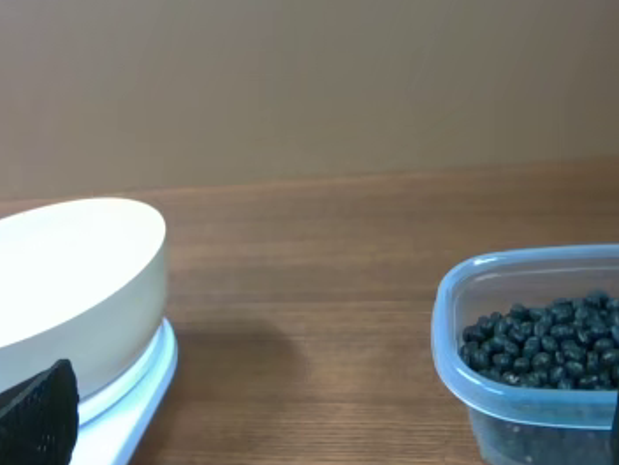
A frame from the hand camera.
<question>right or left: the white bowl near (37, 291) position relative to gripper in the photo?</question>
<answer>left</answer>
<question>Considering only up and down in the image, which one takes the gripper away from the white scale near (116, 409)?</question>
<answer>up</answer>
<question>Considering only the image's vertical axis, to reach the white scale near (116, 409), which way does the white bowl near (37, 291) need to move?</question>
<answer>down</answer>
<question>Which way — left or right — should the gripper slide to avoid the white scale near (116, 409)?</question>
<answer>right</answer>
